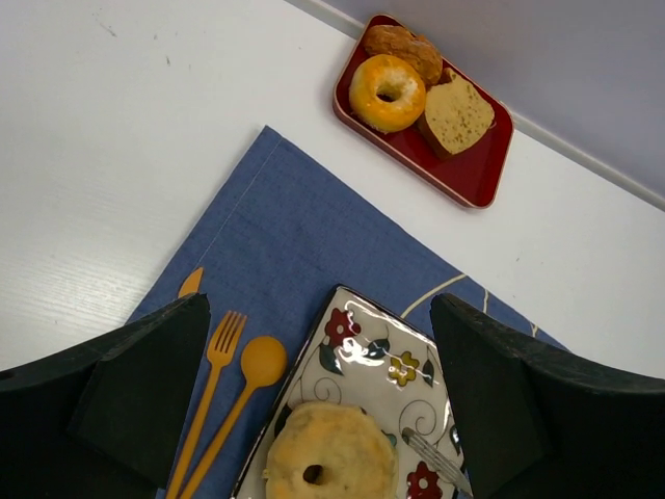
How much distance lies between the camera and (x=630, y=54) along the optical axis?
0.465m

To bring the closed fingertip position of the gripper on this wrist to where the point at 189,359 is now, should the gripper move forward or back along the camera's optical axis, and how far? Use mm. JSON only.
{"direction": "back", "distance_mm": 20}

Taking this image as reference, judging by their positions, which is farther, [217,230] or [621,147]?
[621,147]

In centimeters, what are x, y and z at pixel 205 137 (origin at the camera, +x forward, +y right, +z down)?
(38.7, -12.4, -11.2)

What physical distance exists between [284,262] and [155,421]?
28.9 cm

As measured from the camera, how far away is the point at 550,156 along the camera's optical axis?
596mm

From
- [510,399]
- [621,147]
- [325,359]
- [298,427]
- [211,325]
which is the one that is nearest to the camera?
[510,399]

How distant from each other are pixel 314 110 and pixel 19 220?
0.290 m

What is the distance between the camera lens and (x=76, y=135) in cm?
34.2

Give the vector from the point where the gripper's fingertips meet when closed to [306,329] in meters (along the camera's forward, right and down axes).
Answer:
(0.236, -0.022, 0.053)

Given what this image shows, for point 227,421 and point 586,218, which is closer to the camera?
point 227,421

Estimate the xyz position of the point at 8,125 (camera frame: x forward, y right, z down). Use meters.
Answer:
(0.323, -0.263, -0.105)

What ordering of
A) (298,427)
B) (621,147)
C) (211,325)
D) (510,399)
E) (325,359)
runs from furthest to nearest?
(621,147) > (325,359) > (211,325) > (298,427) > (510,399)

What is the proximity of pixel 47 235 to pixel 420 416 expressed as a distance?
0.375 meters

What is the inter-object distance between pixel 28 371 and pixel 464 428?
0.353 feet

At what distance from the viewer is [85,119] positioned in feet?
1.140

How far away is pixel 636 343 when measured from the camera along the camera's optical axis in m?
0.593

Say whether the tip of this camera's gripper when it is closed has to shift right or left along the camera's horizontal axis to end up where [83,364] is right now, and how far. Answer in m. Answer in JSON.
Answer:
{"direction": "left", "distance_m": 0.045}

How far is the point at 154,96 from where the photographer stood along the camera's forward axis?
1.231ft

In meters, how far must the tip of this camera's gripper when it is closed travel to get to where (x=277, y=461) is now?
0.231

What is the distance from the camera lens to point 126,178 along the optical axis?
0.351 meters

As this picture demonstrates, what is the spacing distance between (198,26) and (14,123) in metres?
0.193

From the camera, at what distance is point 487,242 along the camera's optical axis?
1.674 ft

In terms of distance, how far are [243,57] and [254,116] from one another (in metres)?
0.067

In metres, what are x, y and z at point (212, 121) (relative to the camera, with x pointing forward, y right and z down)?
(0.393, -0.119, -0.130)

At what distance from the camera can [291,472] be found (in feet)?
1.054

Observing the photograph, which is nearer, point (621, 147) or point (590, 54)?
point (590, 54)
